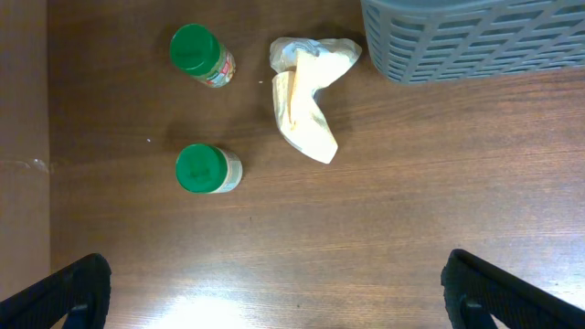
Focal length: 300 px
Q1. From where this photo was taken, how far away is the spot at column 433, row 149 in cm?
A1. 40.4cm

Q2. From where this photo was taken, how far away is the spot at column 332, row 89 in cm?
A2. 44.2cm

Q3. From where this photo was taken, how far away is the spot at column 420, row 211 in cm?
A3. 40.3cm

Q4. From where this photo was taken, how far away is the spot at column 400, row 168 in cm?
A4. 41.3cm

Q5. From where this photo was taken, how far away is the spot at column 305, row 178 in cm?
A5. 44.2cm

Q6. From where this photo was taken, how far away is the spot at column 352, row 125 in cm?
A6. 43.2cm

